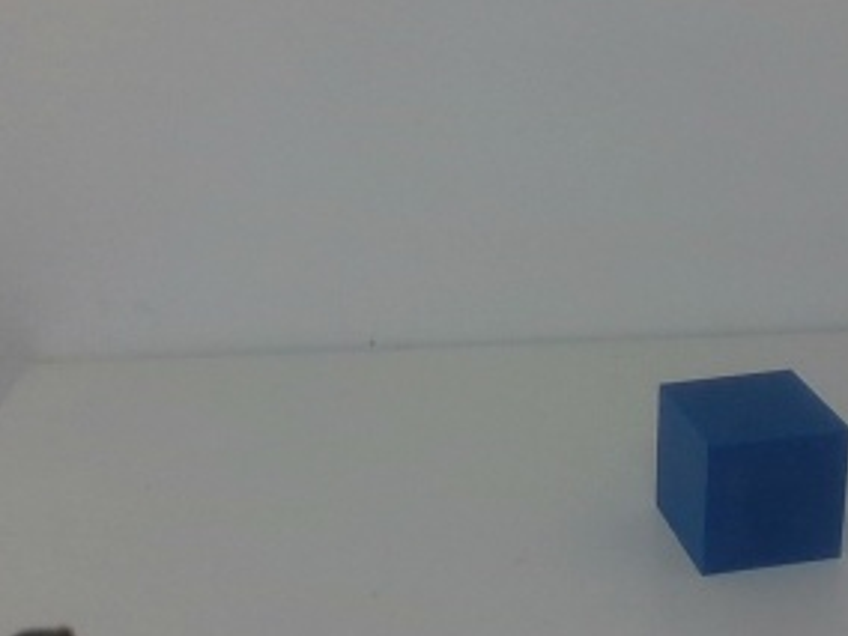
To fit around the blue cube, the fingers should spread 6.7 cm.
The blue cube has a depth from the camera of 44.4 cm.
